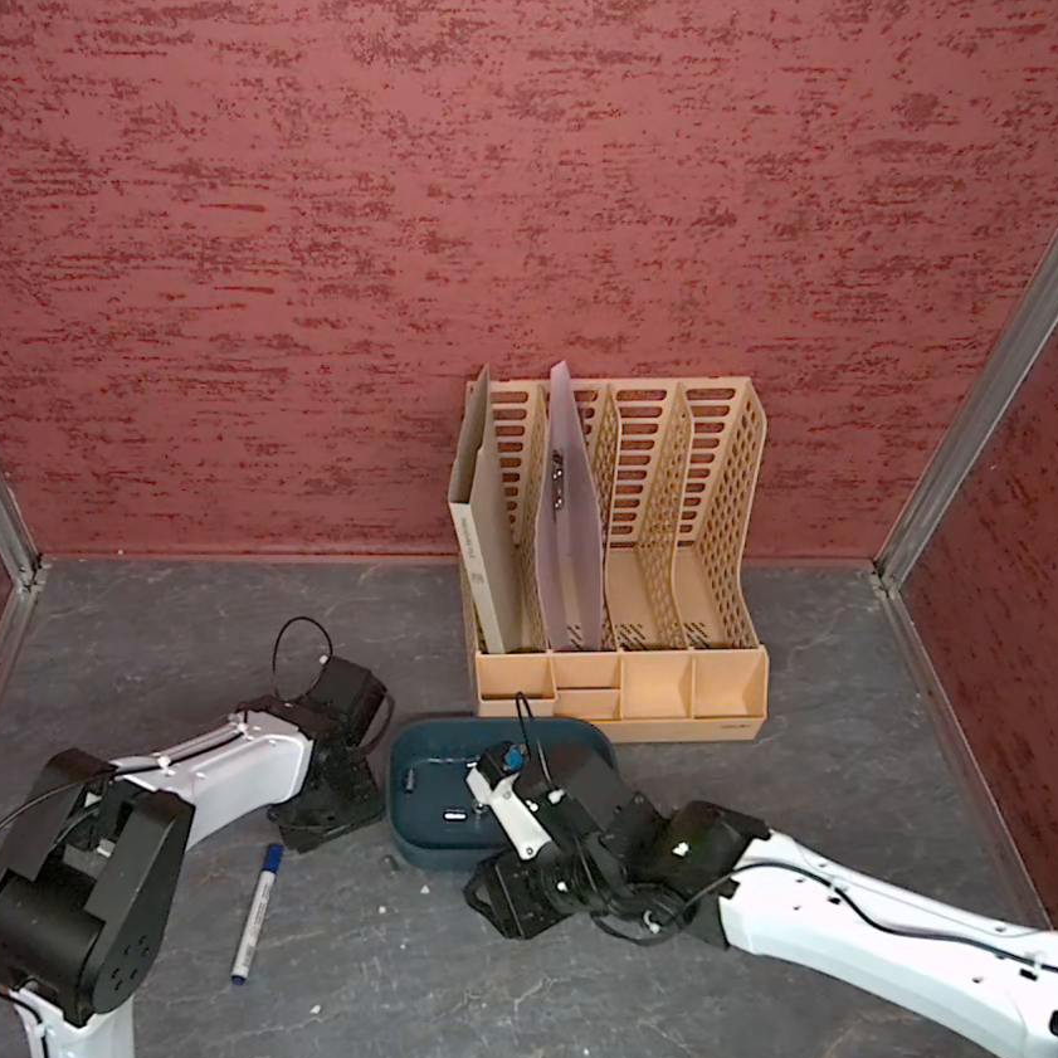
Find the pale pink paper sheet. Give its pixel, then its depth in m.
(567, 578), 1.212 m
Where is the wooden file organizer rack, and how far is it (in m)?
(683, 658), 1.032 m
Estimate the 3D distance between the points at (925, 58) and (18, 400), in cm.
98.5
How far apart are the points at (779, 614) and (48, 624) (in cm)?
94.2
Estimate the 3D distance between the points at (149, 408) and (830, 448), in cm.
83.4
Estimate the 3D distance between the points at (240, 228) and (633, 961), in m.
0.826
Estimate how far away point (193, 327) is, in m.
0.995
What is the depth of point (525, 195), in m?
0.883
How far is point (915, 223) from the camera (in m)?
0.911
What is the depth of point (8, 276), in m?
0.959
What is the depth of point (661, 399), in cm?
105.7
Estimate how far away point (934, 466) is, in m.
1.134
